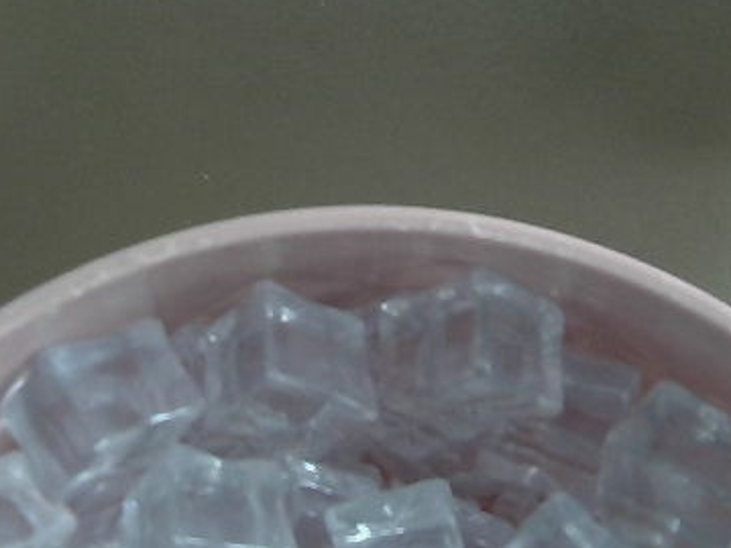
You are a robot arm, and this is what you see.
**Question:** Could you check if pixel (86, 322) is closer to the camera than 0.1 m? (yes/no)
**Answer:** No.

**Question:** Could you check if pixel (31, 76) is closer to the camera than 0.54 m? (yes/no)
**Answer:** Yes.

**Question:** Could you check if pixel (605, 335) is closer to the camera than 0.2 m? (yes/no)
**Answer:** Yes.

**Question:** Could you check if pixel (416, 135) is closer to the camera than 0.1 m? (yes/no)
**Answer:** No.

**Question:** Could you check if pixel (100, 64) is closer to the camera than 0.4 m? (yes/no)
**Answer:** Yes.

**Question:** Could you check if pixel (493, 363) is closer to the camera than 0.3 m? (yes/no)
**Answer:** Yes.

